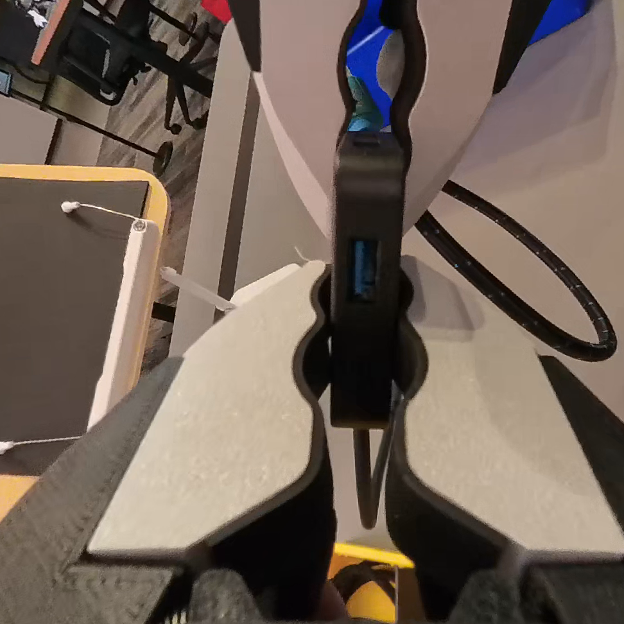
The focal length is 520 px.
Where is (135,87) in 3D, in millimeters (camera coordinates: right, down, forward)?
(-1490, -1960, 4637)

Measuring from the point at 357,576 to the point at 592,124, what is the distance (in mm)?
364

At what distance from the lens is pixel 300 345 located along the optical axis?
0.317ft

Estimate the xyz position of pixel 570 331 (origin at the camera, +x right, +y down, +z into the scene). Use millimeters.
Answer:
(170, 12, 322)

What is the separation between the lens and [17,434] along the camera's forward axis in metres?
0.471

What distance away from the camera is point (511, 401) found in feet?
0.267

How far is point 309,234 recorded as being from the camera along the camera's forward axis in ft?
1.976

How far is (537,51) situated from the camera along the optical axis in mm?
399

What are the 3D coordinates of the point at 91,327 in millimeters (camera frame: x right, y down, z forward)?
(-196, 12, 493)

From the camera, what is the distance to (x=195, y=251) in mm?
860

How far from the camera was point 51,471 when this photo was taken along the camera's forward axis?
77 millimetres

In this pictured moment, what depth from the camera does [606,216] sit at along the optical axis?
321mm

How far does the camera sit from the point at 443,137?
0.479 ft
